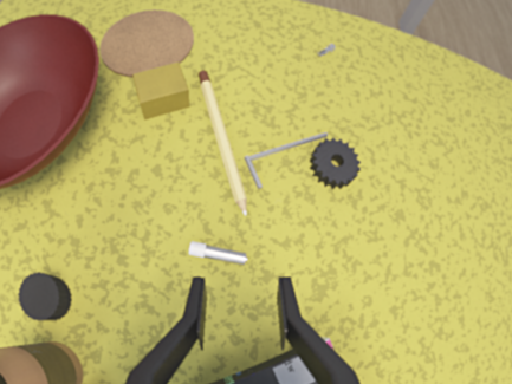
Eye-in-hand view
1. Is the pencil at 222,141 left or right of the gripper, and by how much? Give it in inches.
left: 0.6
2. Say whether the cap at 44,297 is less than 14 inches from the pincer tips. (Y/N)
Y
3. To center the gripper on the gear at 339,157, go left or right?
right
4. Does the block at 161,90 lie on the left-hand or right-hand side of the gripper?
left
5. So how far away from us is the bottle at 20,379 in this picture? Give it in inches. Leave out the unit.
5.7
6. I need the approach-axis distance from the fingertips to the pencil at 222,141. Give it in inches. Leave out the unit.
6.6
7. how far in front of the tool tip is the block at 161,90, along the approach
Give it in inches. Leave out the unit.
7.2
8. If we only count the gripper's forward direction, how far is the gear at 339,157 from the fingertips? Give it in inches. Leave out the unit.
6.5
